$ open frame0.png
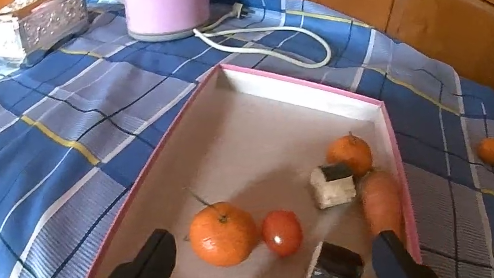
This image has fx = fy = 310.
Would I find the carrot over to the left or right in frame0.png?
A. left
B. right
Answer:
B. right
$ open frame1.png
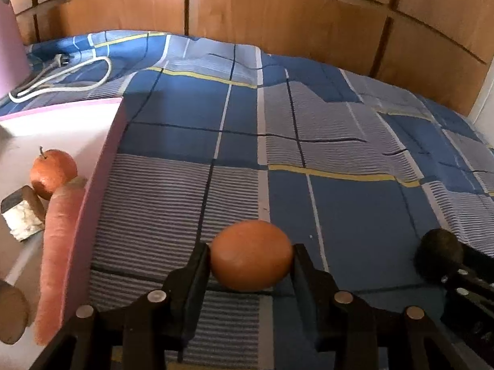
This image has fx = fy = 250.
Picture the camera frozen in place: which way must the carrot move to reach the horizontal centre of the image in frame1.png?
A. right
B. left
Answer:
A. right
